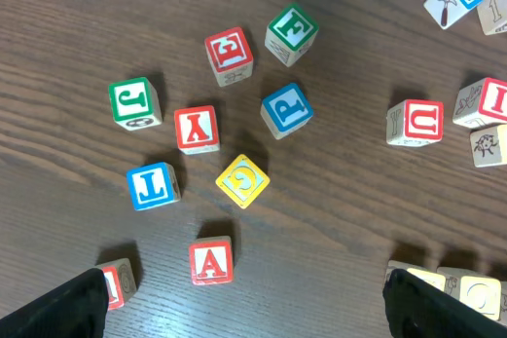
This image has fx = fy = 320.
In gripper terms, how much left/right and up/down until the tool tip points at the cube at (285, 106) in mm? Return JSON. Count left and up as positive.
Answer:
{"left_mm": -32, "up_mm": 14}
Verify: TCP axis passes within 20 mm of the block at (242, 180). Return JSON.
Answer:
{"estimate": false}
